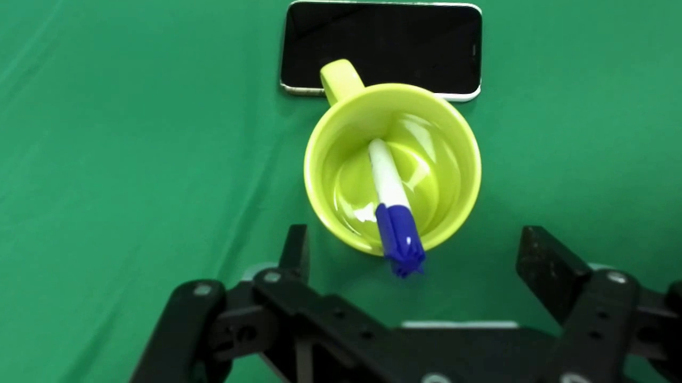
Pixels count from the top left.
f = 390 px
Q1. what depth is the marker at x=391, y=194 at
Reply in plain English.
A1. In camera coordinates, the marker at x=391, y=194 has a depth of 196 millimetres.

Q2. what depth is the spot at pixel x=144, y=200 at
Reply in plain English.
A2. In camera coordinates, the spot at pixel x=144, y=200 has a depth of 291 millimetres.

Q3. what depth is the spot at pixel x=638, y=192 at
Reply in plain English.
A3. In camera coordinates, the spot at pixel x=638, y=192 has a depth of 268 millimetres.

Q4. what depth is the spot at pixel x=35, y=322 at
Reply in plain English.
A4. In camera coordinates, the spot at pixel x=35, y=322 has a depth of 283 millimetres.

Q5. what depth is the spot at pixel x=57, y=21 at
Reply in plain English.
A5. In camera coordinates, the spot at pixel x=57, y=21 has a depth of 321 millimetres.

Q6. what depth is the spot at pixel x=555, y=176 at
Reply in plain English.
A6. In camera coordinates, the spot at pixel x=555, y=176 has a depth of 273 millimetres.

